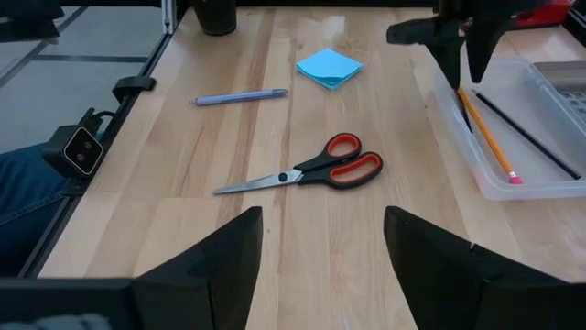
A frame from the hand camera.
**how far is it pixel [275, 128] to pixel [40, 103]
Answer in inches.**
Approximately 73.7 inches.

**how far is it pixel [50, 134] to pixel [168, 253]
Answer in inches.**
Approximately 64.5 inches.

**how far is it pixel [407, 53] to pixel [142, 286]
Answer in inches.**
Approximately 21.3 inches.

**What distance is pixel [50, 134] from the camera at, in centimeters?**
Approximately 147.8 centimeters.

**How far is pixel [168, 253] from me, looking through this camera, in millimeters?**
Approximately 292 millimeters.

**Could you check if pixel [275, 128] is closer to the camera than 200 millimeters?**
No.

